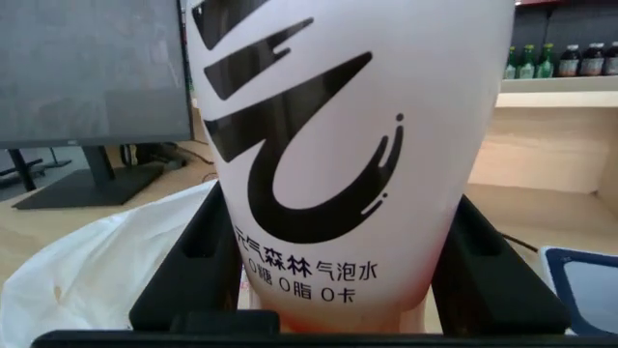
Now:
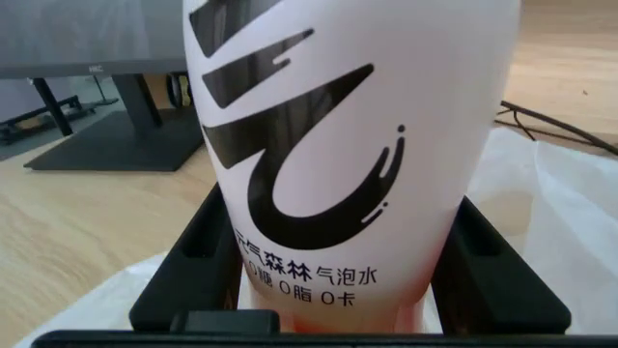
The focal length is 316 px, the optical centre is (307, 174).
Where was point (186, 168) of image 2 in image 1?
[130, 203]
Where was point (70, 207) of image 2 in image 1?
[49, 228]
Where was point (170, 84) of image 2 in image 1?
[123, 150]
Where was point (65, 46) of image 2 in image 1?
[53, 129]
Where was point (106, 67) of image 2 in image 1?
[79, 141]
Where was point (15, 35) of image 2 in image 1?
[19, 122]
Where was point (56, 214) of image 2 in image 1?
[39, 232]
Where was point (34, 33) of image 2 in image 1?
[32, 121]
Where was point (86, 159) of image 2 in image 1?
[59, 201]
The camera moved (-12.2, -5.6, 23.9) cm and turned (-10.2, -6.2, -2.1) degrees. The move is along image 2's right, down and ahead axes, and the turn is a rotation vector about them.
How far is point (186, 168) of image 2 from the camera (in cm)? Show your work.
In image 1: (130, 203)
Lens distortion: small
Corrected for the turn = (130, 203) rotated by (10.2, 6.2, 2.1) degrees = (172, 141)
Parallax in y = 141 − 168 = -27 px
Pixels from centre = 141 − 174 = -33 px
Depth = (focal length × move down − pixels from centre × move ahead) / parallax = (316 × (-5.6) − (-33) × 23.9) / (-27) = (-1769.6 − (-788.7)) / (-27) = -980.9 / (-27) = 36.3 cm
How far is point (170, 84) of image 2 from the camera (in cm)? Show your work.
In image 1: (123, 150)
Lens distortion: small
Corrected for the turn = (123, 150) rotated by (10.2, 6.2, 2.1) degrees = (163, 89)
Parallax in x = 163 − 170 = -7 px, too small to triangulate
Estimated depth ≈ 48.9 cm
